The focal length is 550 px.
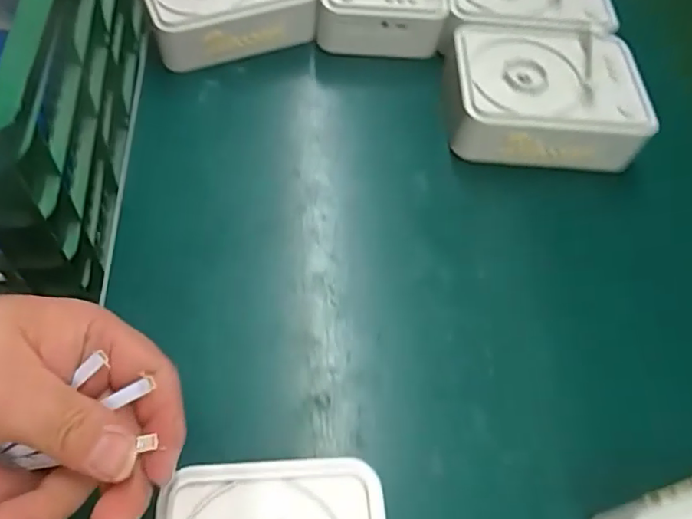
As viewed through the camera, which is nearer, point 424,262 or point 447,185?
point 424,262

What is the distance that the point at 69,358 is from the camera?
0.211 meters

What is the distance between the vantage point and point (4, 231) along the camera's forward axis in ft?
1.156

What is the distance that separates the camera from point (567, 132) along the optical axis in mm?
369

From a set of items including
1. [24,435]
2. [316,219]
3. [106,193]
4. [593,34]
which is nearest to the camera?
[24,435]

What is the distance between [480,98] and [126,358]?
27.7cm

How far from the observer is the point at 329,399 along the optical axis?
30.8 cm

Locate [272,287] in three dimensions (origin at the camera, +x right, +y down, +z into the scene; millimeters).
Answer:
(-45, 16, 329)

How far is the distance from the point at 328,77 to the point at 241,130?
91 millimetres

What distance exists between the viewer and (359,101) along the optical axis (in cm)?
41.3

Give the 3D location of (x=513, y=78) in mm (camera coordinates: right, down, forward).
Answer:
(113, -124, 382)

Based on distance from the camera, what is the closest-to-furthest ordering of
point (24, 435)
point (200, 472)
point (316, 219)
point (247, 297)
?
1. point (24, 435)
2. point (200, 472)
3. point (247, 297)
4. point (316, 219)

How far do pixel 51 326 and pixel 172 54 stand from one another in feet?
0.840

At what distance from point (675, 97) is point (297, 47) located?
53.0 cm

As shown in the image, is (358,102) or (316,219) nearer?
(316,219)

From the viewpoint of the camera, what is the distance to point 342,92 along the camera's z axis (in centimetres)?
41.9

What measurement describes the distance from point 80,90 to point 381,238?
0.955 feet

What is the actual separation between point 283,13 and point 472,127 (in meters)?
0.164

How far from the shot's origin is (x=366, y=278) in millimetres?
342

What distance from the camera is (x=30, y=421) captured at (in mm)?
191

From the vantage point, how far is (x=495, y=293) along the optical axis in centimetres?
35.7

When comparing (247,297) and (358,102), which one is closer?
(247,297)

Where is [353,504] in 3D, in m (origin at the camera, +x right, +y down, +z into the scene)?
(0.002, 0.104, 0.245)
